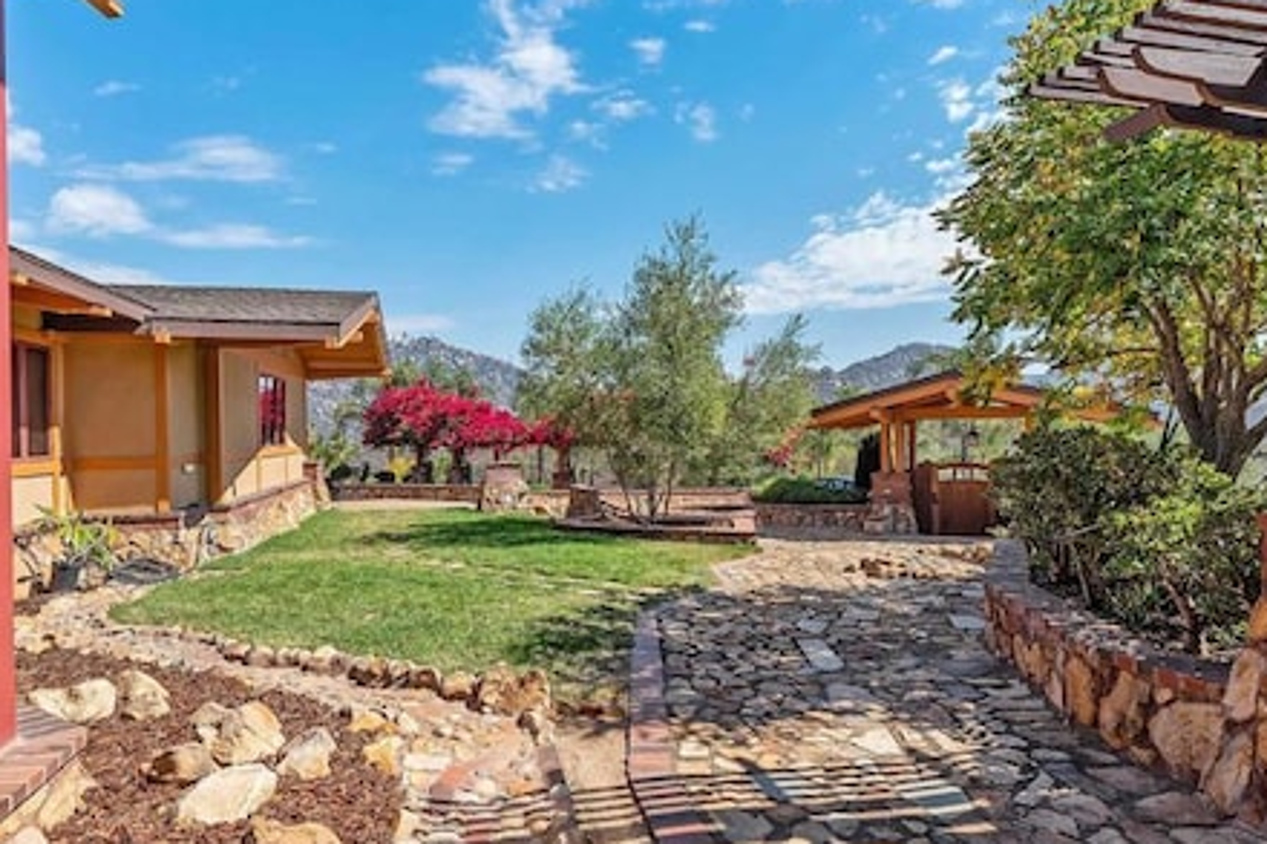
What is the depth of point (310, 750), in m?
3.654
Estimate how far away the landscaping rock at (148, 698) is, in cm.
411.9
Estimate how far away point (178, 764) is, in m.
3.334
